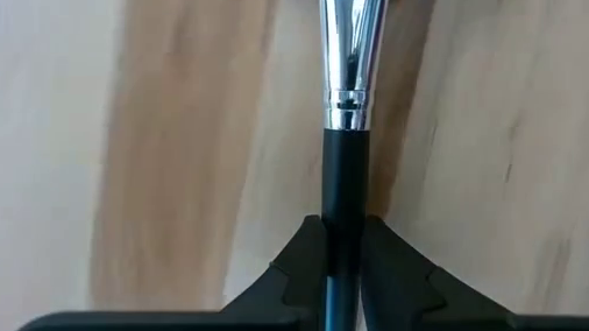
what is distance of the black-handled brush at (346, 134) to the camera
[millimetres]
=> 92 mm
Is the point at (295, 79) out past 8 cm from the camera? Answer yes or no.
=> Yes
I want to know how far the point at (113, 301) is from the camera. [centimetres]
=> 12.4 cm
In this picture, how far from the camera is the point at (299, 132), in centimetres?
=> 11.3 cm
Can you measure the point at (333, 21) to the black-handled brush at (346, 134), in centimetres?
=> 2.7 cm
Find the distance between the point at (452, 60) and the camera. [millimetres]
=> 107 mm
